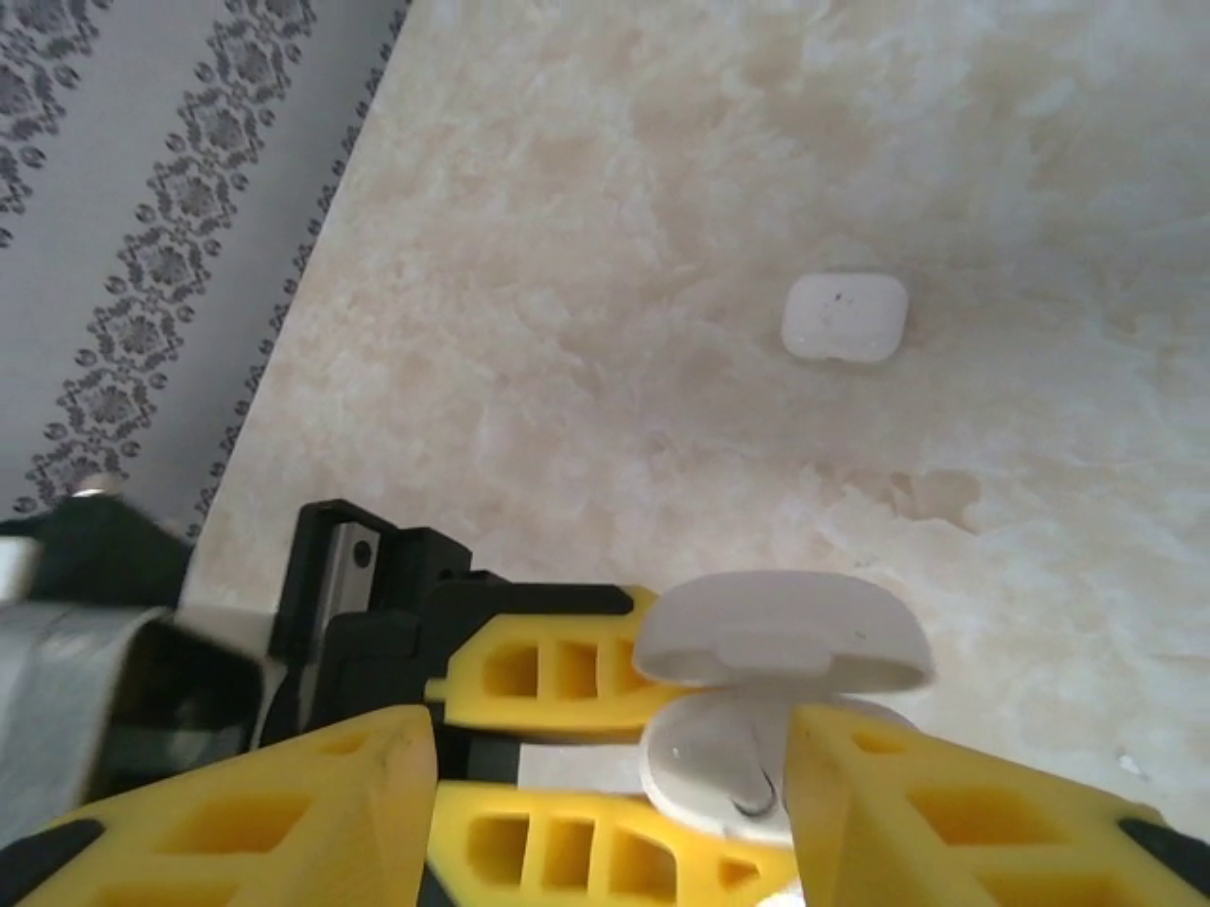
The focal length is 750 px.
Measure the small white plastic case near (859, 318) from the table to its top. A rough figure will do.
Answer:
21 mm.
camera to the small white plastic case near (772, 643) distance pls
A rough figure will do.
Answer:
107 mm.
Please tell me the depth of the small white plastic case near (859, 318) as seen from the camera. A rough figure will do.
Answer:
362 mm.
